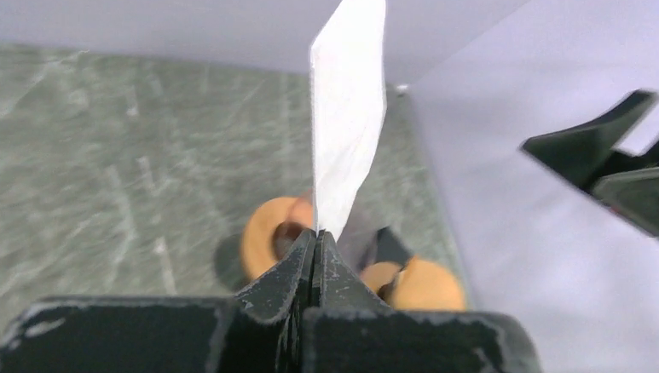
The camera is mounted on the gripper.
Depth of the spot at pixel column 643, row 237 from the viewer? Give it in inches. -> 24.1 inches
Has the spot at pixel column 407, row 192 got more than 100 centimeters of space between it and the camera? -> Nope
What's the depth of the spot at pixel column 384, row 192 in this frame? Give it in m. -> 0.764 meters
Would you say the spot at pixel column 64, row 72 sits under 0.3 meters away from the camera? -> Nope
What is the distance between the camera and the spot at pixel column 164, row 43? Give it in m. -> 0.549 meters
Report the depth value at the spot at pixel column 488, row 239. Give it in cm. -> 82.5 centimeters
